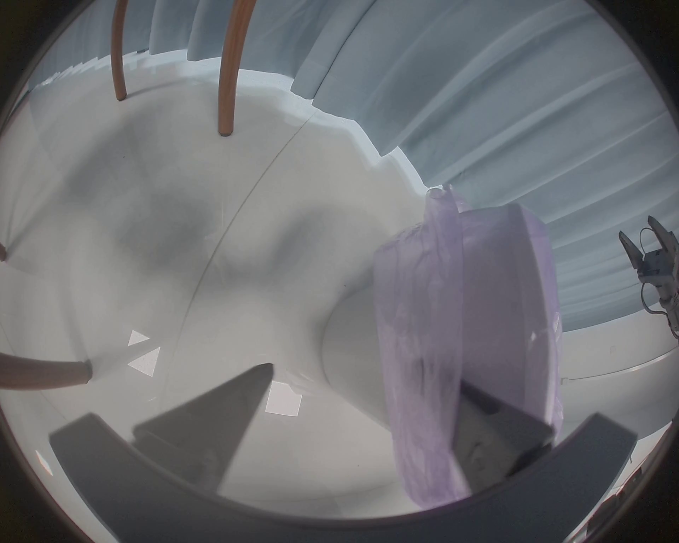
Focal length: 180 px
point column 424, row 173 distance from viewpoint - 47.3cm
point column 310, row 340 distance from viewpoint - 24.6cm
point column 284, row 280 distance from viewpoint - 25.0cm
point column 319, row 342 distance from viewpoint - 25.2cm
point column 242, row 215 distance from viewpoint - 24.1cm
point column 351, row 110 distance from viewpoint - 37.4cm
